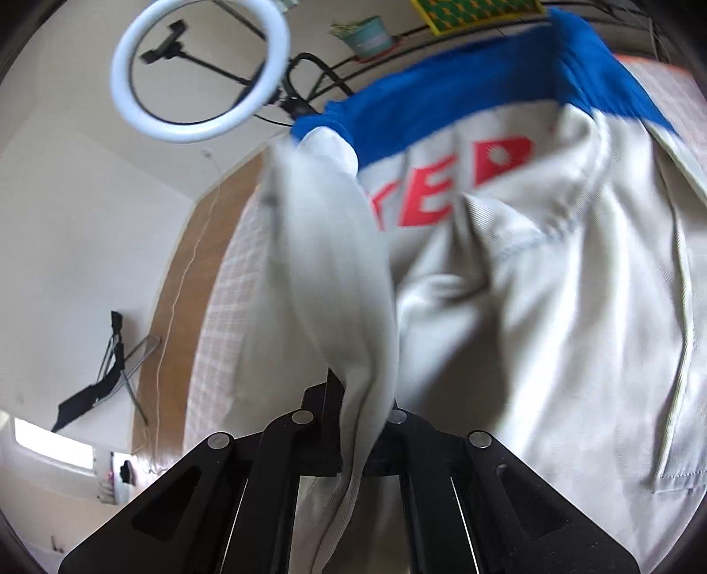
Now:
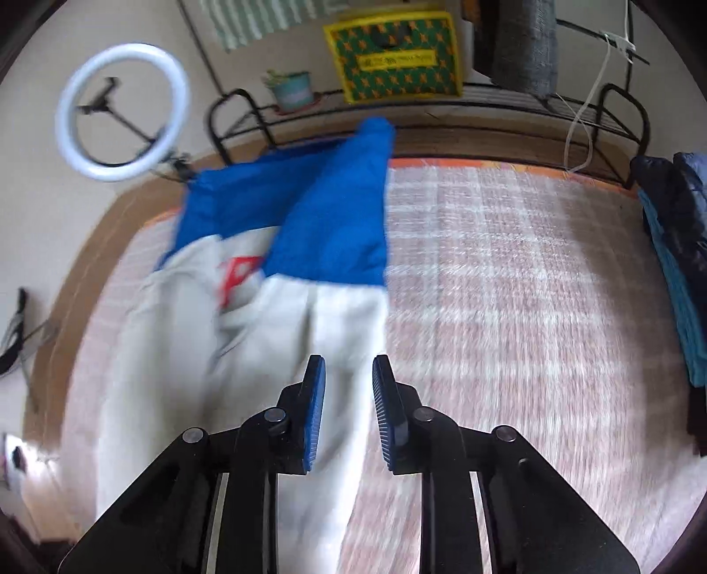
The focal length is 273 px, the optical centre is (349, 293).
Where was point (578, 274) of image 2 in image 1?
out of view
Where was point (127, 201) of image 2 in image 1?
[214, 197]
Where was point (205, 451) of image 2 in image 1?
on the gripper
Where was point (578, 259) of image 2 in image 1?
out of view
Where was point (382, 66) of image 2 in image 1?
out of view
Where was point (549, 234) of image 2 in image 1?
out of view
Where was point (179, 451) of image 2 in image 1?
on the gripper
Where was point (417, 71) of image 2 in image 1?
out of view
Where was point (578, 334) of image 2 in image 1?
out of view
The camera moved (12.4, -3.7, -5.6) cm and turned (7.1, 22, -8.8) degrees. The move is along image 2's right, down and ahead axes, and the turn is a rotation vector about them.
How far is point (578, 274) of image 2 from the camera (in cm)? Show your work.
Same point in image 1: out of view, so can't triangulate
Depth by eye ≈ 17.1 cm
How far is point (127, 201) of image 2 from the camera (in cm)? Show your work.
Same point in image 1: (214, 197)
Lens distortion: too large to triangulate
Depth by eye ≈ 148.7 cm
